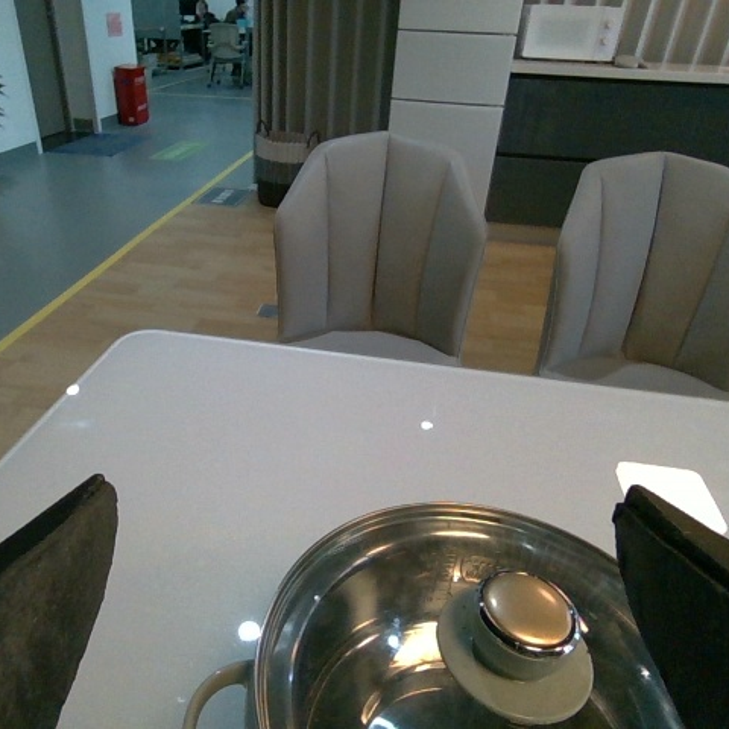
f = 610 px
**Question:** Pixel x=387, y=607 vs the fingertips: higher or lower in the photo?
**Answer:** Lower.

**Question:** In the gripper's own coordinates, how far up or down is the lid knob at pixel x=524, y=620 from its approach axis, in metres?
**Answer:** Down: 0.154m.

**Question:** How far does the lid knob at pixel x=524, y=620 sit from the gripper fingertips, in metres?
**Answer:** 0.201m.

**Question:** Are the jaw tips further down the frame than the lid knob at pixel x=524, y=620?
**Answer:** No.

